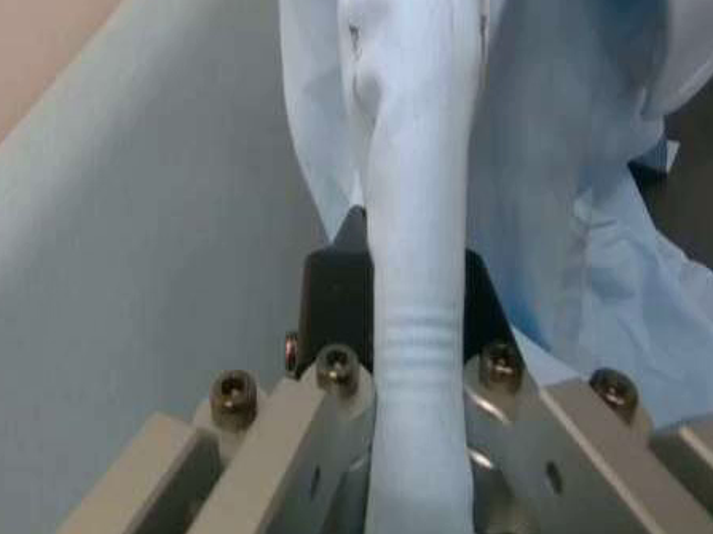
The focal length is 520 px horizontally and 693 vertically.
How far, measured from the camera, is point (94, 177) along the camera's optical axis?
0.449 metres

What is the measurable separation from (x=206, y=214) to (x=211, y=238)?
0.066 ft

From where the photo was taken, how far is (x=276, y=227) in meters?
0.623

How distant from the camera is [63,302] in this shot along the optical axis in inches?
16.51

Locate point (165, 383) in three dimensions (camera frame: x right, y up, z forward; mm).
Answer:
(-189, -86, 501)

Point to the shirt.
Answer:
(415, 259)

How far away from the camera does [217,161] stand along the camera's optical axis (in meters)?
0.549

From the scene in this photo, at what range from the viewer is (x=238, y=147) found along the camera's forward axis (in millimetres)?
573

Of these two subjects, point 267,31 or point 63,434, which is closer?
point 63,434

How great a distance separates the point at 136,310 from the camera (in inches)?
18.67

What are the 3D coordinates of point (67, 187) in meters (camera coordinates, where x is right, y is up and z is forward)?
(-0.251, 0.052, 0.433)

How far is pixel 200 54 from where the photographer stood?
0.534 metres

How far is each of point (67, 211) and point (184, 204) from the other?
11.4 cm

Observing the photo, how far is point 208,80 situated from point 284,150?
12.2 cm

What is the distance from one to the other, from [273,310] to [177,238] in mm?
151

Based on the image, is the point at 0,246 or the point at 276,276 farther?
the point at 276,276

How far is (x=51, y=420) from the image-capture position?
41.0 centimetres
